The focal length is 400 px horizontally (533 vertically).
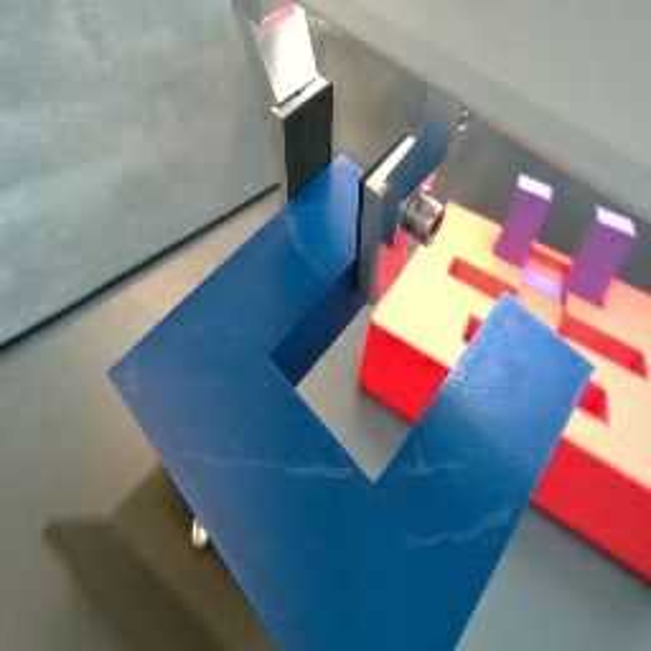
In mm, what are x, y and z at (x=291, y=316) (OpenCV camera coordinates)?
(-9, -2, 130)

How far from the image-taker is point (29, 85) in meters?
0.334

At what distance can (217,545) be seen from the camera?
4.01 inches

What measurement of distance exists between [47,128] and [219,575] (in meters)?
0.316

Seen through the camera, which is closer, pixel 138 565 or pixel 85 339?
pixel 138 565

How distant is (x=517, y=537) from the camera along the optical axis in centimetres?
26.5

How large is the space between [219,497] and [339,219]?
0.084 m

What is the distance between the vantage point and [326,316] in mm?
140

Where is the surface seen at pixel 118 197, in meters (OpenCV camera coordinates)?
(-0.187, -0.090, 0.369)

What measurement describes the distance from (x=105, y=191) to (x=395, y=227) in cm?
32.9

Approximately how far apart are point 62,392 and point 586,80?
0.315 m

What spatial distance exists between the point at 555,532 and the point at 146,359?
0.923ft

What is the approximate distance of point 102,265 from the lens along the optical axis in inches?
13.60

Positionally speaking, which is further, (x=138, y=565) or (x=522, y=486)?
(x=138, y=565)

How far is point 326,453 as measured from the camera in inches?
4.35

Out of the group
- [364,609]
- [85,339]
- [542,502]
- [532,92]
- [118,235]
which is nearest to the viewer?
[532,92]

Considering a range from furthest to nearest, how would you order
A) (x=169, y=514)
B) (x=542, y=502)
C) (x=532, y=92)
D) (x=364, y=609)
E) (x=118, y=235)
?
(x=118, y=235) > (x=542, y=502) > (x=169, y=514) > (x=364, y=609) > (x=532, y=92)

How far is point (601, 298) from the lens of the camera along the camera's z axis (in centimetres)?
36.3

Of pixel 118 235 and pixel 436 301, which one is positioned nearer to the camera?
pixel 436 301

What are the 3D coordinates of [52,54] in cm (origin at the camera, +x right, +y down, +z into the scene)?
(-24.0, -18.3, 35.4)

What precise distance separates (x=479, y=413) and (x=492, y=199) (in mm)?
455

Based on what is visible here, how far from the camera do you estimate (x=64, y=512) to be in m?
0.226

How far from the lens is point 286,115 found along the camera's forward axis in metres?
0.132
